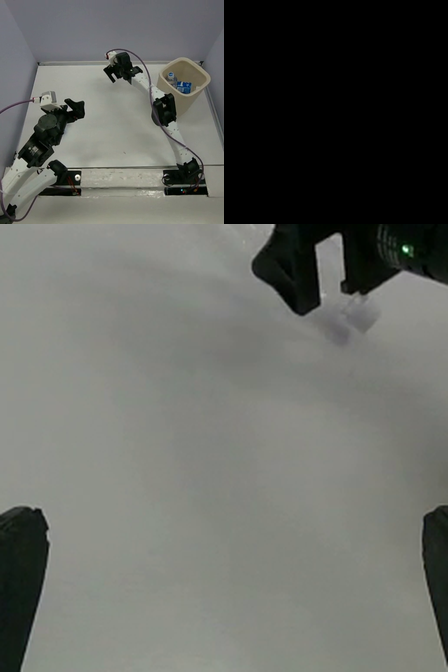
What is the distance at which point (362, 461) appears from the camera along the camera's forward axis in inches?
23.11

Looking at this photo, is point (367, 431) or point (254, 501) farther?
point (367, 431)

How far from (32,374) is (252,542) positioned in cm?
19.9

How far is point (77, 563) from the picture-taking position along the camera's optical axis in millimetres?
438

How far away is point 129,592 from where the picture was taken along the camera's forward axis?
1.452 ft

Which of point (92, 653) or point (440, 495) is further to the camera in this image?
point (440, 495)

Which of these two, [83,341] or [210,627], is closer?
[210,627]

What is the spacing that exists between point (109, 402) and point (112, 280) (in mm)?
121

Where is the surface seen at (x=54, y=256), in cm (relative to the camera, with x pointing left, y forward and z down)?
(13.6, 55.4, -15.5)

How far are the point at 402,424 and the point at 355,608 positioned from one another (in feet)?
0.659

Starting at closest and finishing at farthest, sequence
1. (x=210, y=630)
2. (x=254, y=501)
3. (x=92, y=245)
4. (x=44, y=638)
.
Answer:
(x=44, y=638) < (x=210, y=630) < (x=254, y=501) < (x=92, y=245)

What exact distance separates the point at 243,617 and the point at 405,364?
338 mm

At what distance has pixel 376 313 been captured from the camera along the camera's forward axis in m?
0.696

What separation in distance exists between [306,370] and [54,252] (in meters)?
0.236

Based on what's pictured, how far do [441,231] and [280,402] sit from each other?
0.222 meters

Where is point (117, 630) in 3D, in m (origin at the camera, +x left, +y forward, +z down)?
(0.066, 0.427, 0.114)

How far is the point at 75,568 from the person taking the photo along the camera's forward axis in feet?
1.428

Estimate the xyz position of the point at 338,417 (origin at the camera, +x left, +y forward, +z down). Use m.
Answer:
(-0.102, 0.601, -0.027)

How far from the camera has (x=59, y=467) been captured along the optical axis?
46.4cm

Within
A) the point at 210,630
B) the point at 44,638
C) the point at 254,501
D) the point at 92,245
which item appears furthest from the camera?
the point at 92,245

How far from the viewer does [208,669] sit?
440 mm

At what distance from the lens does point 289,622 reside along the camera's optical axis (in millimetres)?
481

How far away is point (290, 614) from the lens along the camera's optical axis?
0.485m
